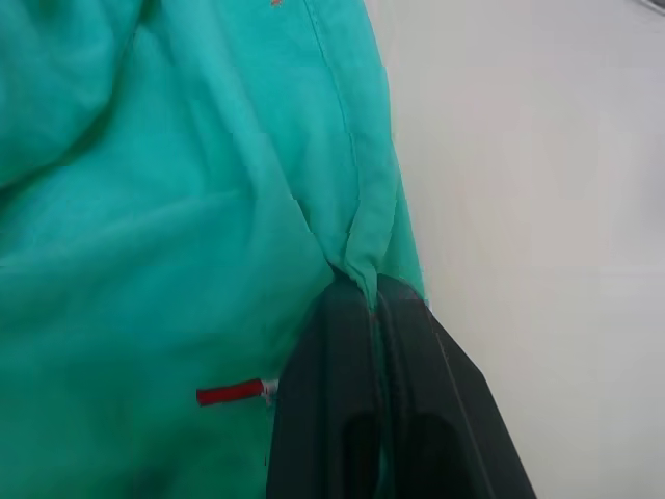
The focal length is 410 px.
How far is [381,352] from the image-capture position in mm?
69

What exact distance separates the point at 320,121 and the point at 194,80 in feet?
0.10

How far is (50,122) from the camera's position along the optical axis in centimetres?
8.9

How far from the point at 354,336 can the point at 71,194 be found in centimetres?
7.0

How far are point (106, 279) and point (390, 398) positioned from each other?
6.2cm

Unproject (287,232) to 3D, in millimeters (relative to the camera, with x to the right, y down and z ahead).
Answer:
(-10, -4, 87)

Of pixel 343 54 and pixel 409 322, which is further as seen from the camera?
pixel 343 54

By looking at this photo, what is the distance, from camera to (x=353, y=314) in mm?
73

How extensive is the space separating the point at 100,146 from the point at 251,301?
0.171 ft

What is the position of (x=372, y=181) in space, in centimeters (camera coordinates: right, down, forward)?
(0.9, -1.5, 9.2)

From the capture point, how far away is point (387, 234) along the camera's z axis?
0.09 m

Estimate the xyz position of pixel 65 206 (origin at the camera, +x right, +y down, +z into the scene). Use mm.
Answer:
(-58, -10, 88)

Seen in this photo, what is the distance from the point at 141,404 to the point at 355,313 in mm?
51

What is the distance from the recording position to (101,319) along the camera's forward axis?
8.3 centimetres

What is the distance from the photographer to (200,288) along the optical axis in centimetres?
8.6

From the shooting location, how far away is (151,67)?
9.8 cm

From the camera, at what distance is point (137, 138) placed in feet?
0.31

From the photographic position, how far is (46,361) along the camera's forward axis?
8.0 cm
